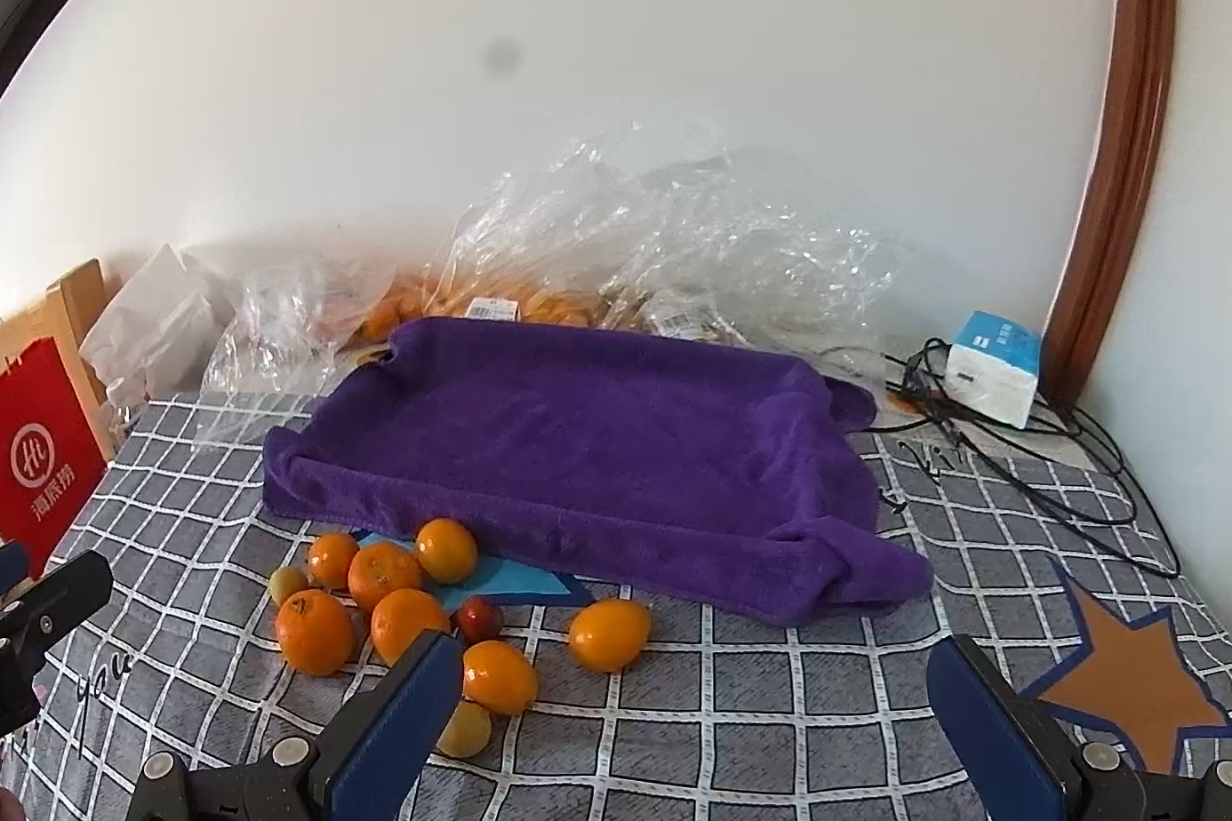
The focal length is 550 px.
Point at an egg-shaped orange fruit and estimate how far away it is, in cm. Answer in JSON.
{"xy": [607, 633], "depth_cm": 23.3}
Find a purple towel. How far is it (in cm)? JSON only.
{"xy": [667, 465], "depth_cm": 35.1}
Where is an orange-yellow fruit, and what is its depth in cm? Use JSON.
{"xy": [499, 678], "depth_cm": 20.8}
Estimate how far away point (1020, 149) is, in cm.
43.5
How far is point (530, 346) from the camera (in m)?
0.421
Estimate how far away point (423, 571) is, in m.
0.255
